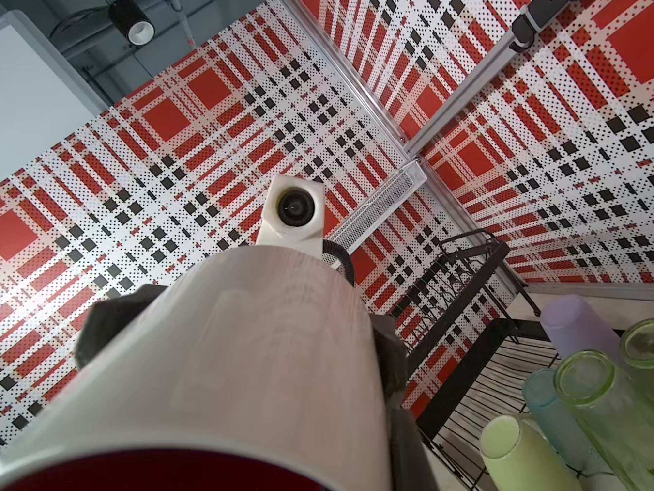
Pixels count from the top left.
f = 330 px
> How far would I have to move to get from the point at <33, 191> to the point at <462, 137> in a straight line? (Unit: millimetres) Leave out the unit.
921
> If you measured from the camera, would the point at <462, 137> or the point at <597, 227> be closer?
point at <597, 227>
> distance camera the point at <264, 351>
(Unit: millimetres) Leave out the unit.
72
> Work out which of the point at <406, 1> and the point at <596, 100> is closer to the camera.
point at <596, 100>
